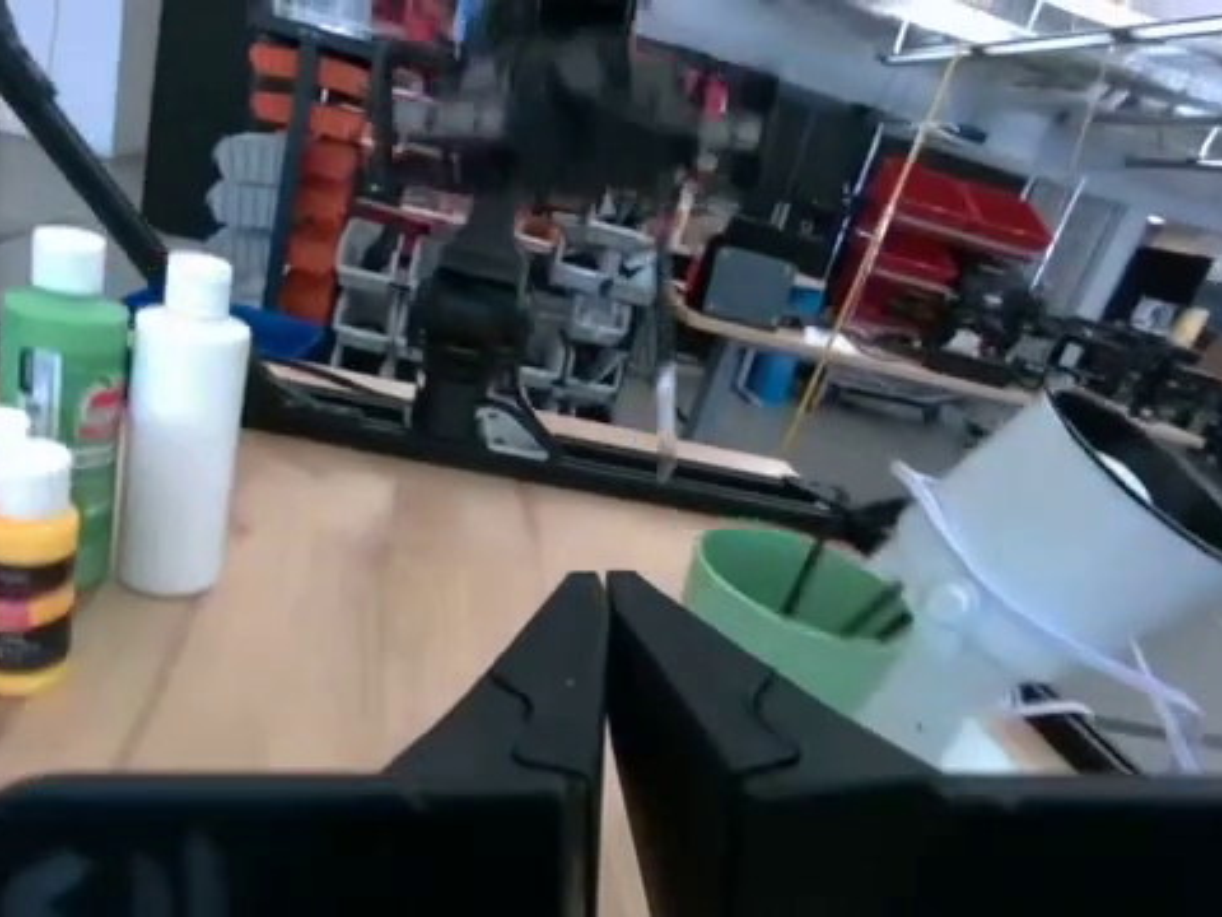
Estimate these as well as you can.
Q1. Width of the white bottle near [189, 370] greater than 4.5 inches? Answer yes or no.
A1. no

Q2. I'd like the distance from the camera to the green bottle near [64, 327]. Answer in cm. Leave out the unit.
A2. 33.7

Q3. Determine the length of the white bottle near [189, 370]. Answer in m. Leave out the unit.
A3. 0.162

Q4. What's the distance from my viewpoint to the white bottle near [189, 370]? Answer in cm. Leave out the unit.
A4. 36.2

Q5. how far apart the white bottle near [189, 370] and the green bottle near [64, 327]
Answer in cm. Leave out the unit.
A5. 5.1

